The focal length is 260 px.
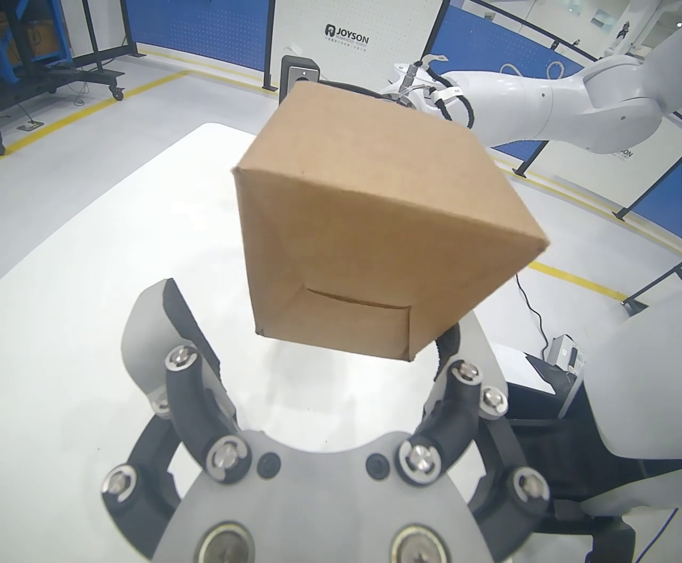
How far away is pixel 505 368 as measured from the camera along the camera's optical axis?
2.174ft

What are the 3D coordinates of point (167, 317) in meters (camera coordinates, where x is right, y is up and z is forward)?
(-0.051, -0.010, 0.081)

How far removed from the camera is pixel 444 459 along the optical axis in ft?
0.200

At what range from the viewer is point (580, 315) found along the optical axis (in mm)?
1466

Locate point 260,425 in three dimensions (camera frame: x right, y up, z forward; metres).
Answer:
(-0.062, -0.132, 0.239)

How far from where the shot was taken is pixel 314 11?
2072mm

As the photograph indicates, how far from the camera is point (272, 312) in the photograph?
9.7cm

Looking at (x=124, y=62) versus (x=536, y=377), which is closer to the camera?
(x=536, y=377)

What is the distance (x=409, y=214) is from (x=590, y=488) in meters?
0.790

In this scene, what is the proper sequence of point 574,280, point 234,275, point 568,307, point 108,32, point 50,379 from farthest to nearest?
point 108,32, point 574,280, point 568,307, point 234,275, point 50,379

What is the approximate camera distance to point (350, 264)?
73mm

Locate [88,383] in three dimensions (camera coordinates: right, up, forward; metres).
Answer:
(-0.219, -0.090, 0.221)

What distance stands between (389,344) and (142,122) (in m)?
2.330

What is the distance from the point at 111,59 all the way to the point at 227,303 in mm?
3642

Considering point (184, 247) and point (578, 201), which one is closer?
point (184, 247)

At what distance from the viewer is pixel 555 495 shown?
509 millimetres

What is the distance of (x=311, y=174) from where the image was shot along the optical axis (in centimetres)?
5.6

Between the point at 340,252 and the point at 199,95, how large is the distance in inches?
112.18

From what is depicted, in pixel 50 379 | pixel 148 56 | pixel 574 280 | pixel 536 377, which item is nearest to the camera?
pixel 50 379

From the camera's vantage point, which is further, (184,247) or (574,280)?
(574,280)

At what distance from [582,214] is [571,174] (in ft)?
2.116

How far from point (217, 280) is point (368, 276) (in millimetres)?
295

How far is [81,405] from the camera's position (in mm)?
209
